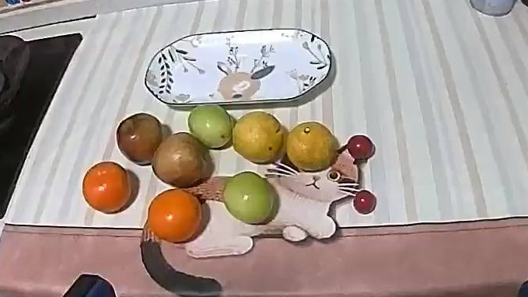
Would a computed width ratio of the orange located at (x=173, y=218) over the oval floral plate located at (x=230, y=67) below one be a mistake? no
With only a small cloth at hand, which would be easier to cover completely, the orange located at (x=173, y=218) or the oval floral plate located at (x=230, y=67)? the orange
